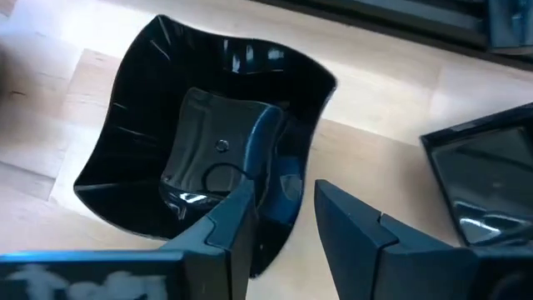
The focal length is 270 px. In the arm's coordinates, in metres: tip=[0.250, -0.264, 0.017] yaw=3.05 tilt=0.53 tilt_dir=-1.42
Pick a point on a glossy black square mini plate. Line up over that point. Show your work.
Glossy black square mini plate: at (480, 150)
Where the gripper would land: (293, 193)
Offset right in the picture ≈ 0.087 m
Offset up in the picture ≈ 0.020 m
Picture right, in the arm's axes = (cos(yaw), sin(yaw)) = (cos(3.05), sin(3.05)) = (-0.996, 0.091)
Picture up, in the arm's axes = (-sin(yaw), cos(yaw)) = (-0.091, -0.996)
Move = offset right · picture right + offset up · picture up = 0.087 · (-0.996, 0.091) + 0.020 · (-0.091, -0.996) = (-0.088, -0.012) m
Goal = tip + move = (0.250, -0.264) + (-0.088, -0.012) = (0.162, -0.276) m
Length of the move = √((-0.088)² + (-0.012)²) = 0.089 m
Lined up before the move (within 0.02 m)? 0.089 ≥ 0.02, so no
